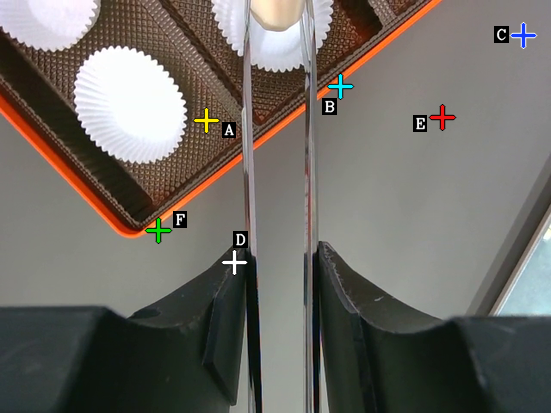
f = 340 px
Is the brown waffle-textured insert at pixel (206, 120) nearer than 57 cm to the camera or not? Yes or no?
yes

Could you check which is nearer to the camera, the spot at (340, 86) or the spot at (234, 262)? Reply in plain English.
The spot at (234, 262) is in front.

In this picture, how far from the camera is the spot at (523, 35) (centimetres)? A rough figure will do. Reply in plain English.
24 cm, roughly.

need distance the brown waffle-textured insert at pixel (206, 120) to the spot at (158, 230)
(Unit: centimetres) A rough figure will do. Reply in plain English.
Best guess: 10 cm.

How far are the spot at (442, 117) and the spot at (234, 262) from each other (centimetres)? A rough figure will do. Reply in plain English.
approx 21 cm

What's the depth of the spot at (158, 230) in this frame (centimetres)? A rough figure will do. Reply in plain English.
Roughly 28 cm from the viewpoint.

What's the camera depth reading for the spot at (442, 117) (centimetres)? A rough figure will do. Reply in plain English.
Close to 25 cm.

